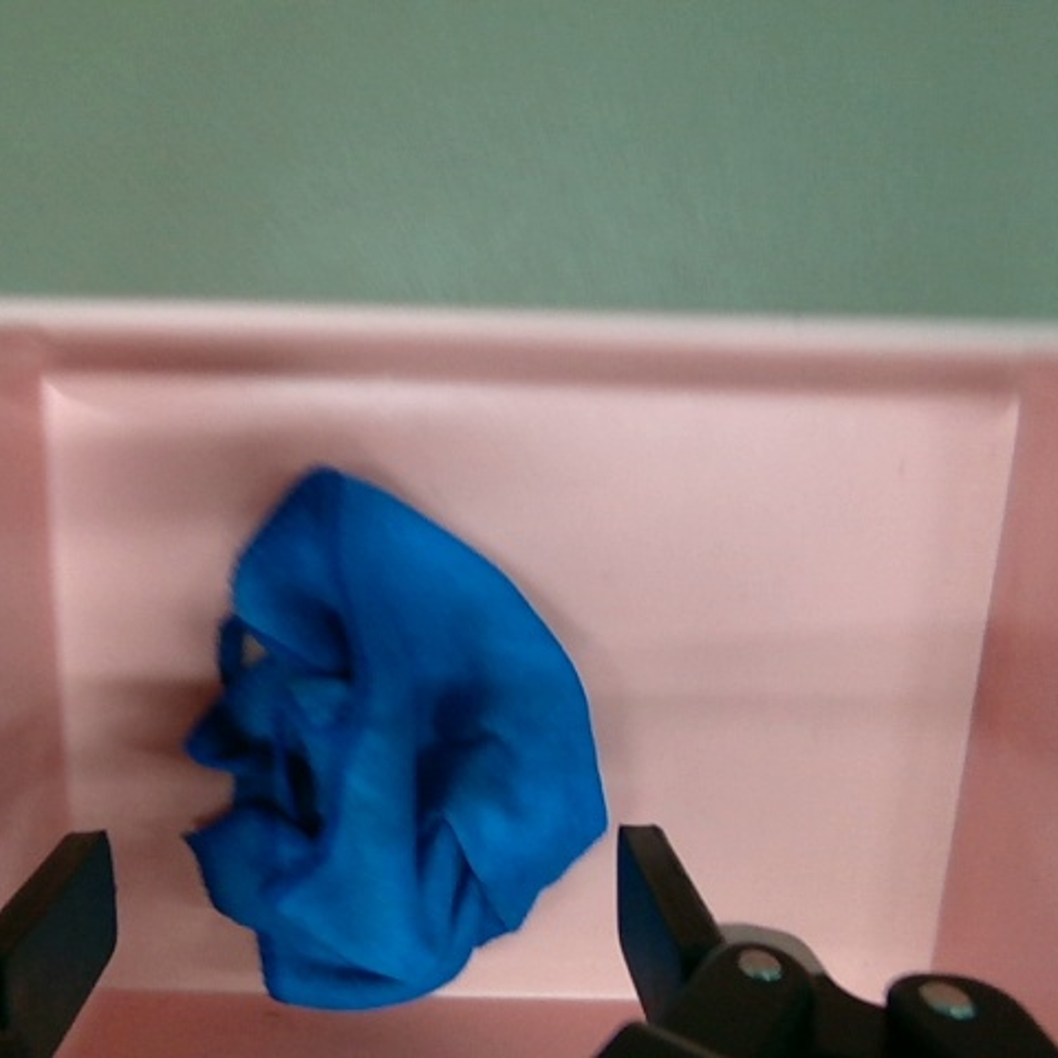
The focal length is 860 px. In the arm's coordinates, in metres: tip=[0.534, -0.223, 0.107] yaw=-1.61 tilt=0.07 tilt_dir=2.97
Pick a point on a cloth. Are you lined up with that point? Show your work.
Cloth: at (400, 728)
Spot straight below the gripper: (380, 709)
Offset right in the picture ≈ 0.005 m
Offset up in the picture ≈ -0.007 m
Picture right, in the arm's axes = (cos(yaw), sin(yaw)) = (cos(-1.61), sin(-1.61)) = (-0.039, -0.999)
Picture up, in the arm's axes = (-sin(yaw), cos(yaw)) = (0.999, -0.039)
Move = offset right × picture right + offset up × picture up = 0.005 × (-0.039, -0.999) + (-0.007) × (0.999, -0.039) = (-0.007, -0.005) m
New position = tip + move = (0.534, -0.223) + (-0.007, -0.005) = (0.527, -0.228) m
Length of the move = √((-0.007)² + (-0.005)²) = 0.009 m
Lined up (within 0.02 m)? 0.009 < 0.02, so yes
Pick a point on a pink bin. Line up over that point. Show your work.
Pink bin: at (816, 549)
Spot straight below the gripper: (380, 709)
Offset right in the picture ≈ 0.136 m
Offset up in the picture ≈ 0.032 m
Picture right, in the arm's axes = (cos(yaw), sin(yaw)) = (cos(-1.61), sin(-1.61)) = (-0.039, -0.999)
Picture up, in the arm's axes = (-sin(yaw), cos(yaw)) = (0.999, -0.039)
Move = offset right × picture right + offset up × picture up = 0.136 × (-0.039, -0.999) + 0.032 × (0.999, -0.039) = (0.027, -0.137) m
New position = tip + move = (0.534, -0.223) + (0.027, -0.137) = (0.561, -0.360) m
Length of the move = √(0.027² + (-0.137)²) = 0.140 m
Lined up to begin with (within 0.02 m)? 0.140 ≥ 0.02, so no
